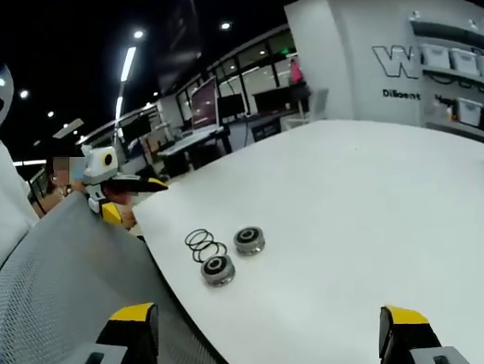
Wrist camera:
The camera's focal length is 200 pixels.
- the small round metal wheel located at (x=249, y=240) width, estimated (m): 0.04
